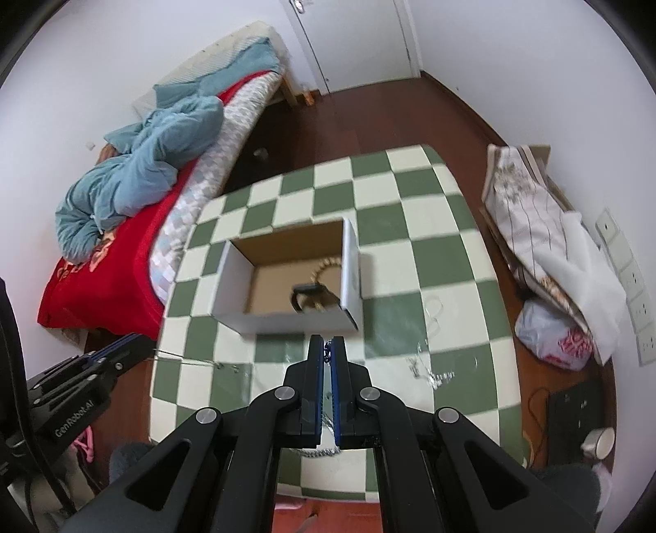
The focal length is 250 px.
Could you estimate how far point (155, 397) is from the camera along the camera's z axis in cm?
34.4

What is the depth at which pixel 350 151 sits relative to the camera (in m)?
1.265

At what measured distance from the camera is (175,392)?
1.110 feet

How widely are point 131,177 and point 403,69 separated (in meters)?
2.279

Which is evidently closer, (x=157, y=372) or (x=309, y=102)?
(x=157, y=372)

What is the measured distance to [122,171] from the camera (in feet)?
2.088

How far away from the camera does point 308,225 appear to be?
321mm

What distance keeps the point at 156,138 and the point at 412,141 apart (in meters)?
1.207

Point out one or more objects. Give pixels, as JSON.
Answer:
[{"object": "silver chain necklace", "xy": [327, 354]}, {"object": "plastic bag", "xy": [550, 336]}]

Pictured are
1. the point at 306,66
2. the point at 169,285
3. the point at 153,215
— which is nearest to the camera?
the point at 169,285

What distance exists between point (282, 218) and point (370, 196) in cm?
16.4

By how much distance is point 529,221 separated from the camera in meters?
0.505

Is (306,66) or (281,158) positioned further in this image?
(306,66)

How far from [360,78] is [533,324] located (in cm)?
228.3

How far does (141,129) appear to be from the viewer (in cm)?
104.0

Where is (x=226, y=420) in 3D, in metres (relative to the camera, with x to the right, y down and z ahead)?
(-0.030, 0.042, 0.063)

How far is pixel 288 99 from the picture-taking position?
1.857 m

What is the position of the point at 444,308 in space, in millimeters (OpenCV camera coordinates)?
(144, 37, 284)
